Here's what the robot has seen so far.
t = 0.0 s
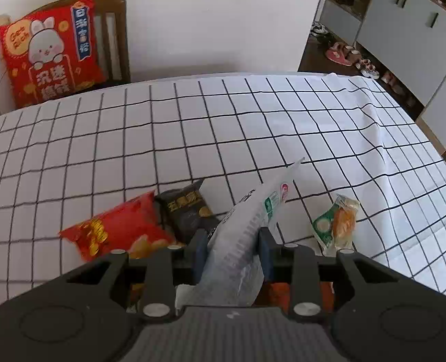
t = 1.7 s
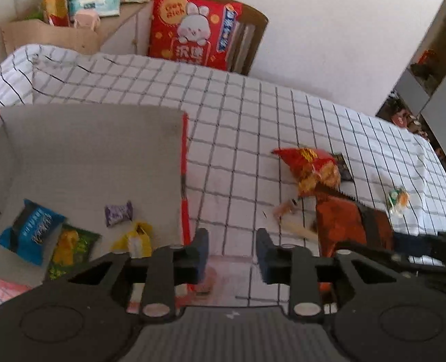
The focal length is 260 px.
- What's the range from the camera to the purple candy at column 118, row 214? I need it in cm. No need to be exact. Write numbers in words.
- thirty-one centimetres
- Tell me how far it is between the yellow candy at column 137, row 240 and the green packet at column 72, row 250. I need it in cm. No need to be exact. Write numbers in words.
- nine centimetres
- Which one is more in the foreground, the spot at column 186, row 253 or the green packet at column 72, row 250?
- the spot at column 186, row 253
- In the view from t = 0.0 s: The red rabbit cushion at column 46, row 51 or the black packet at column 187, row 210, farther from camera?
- the red rabbit cushion
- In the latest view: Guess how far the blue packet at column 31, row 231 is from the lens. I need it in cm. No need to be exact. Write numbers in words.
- twenty-three centimetres
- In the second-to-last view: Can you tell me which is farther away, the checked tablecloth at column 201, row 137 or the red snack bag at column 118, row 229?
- the checked tablecloth
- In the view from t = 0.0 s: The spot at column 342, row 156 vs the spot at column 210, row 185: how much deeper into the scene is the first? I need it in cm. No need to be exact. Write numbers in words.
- four centimetres
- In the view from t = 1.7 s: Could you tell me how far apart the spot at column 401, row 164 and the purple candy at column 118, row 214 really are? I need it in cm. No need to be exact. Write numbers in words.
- fifty-nine centimetres
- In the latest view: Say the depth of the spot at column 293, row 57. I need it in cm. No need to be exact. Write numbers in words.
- one hundred eight centimetres
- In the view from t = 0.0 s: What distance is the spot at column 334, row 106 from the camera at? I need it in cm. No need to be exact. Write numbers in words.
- thirty-eight centimetres
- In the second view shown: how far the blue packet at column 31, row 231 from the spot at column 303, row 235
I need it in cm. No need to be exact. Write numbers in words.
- thirty-five centimetres
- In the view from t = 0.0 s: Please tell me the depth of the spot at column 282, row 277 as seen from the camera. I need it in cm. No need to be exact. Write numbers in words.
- ten centimetres
